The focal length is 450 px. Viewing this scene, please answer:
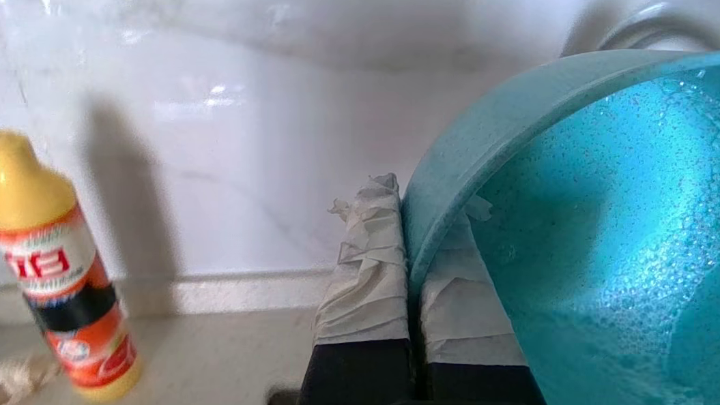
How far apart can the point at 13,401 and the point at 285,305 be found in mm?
263

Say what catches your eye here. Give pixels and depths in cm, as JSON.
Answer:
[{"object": "yellow soap bottle", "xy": [54, 268], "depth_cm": 31.0}]

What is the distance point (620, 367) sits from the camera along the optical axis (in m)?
0.178

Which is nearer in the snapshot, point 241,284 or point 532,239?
point 532,239

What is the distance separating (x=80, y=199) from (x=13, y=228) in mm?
142

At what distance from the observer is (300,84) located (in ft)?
1.278

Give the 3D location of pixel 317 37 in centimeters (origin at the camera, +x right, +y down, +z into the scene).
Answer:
(-3.6, -13.7, 37.2)

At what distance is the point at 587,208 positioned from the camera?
178 mm

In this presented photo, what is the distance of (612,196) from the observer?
0.175 metres

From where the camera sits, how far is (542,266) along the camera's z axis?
18.9 cm

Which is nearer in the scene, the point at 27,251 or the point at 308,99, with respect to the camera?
the point at 27,251

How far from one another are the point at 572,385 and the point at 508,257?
5.6cm

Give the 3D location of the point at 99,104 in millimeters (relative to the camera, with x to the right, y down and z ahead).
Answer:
(-225, -85, 380)

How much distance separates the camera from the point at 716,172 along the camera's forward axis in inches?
6.22

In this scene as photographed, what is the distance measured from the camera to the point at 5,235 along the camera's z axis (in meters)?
0.287

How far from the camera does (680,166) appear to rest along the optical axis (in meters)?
0.162

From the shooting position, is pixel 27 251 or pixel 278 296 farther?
pixel 278 296

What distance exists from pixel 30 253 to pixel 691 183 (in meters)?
0.373
